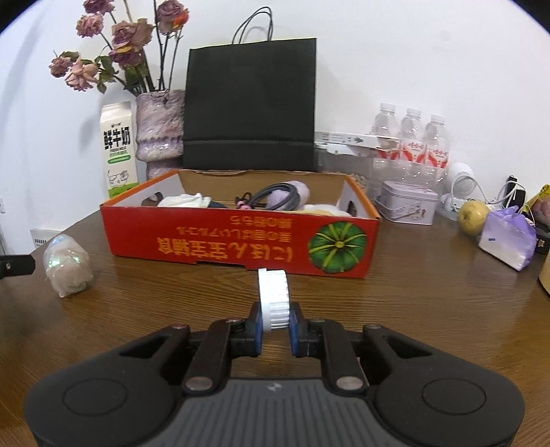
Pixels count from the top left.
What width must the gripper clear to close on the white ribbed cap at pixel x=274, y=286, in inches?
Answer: 0.6 inches
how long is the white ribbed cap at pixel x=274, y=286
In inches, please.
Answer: 1.2 inches
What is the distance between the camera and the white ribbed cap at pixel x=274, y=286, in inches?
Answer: 5.2 inches
